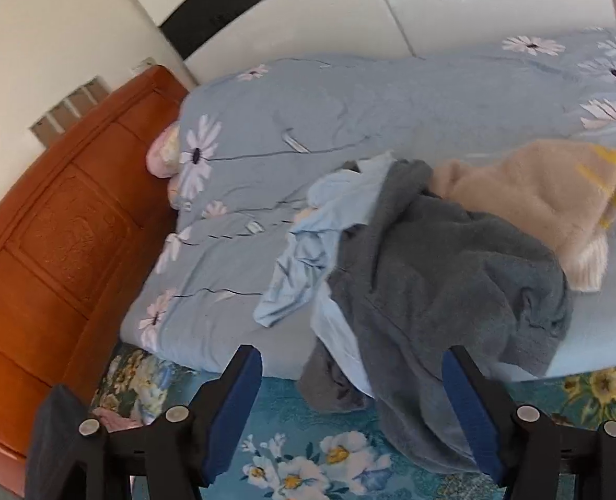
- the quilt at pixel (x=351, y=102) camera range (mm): 828
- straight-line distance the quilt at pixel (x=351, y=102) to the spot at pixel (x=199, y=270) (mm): 598
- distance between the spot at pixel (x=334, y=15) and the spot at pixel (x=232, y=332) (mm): 1357
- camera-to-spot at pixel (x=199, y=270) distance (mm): 672
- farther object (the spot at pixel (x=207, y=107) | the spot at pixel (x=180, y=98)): spot at pixel (x=180, y=98)
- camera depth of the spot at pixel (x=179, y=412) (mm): 75
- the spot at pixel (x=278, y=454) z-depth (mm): 368
